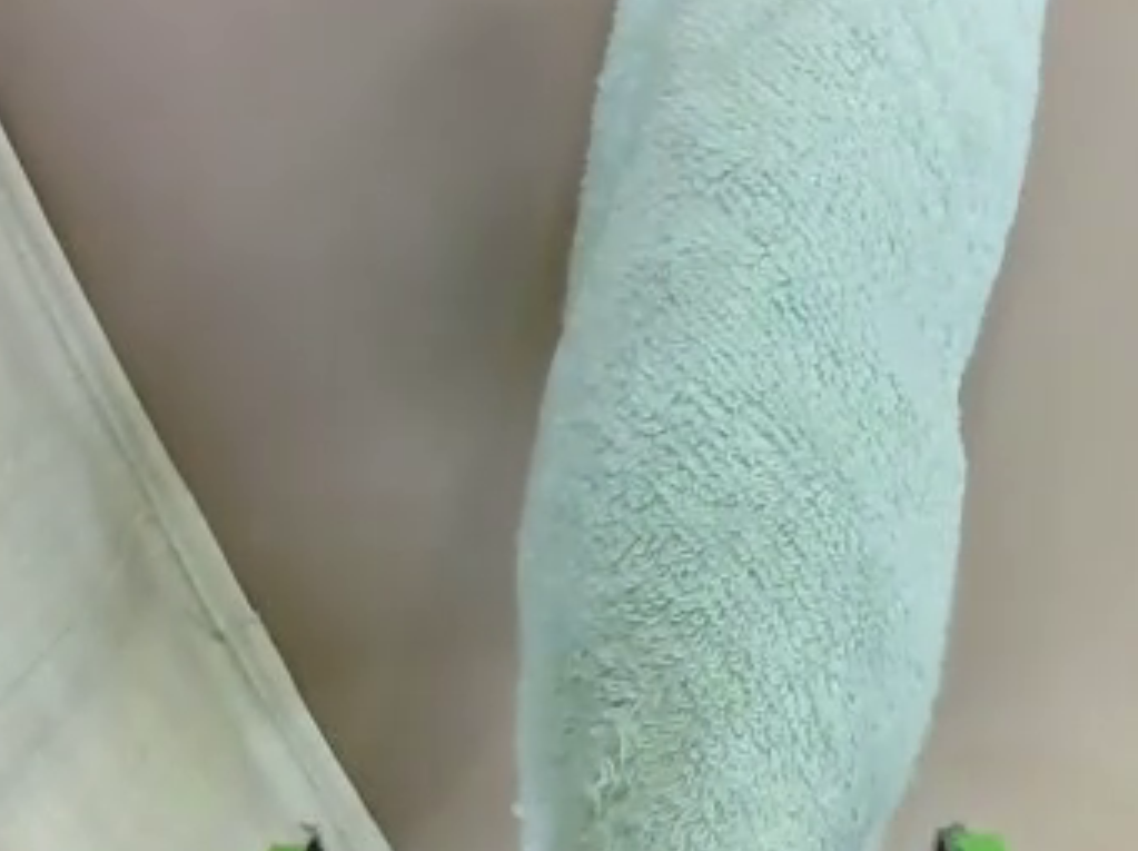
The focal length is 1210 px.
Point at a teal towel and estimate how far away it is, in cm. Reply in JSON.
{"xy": [779, 532], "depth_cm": 14.5}
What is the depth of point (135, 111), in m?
0.255
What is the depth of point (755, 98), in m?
0.178
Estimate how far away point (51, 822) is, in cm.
19.6
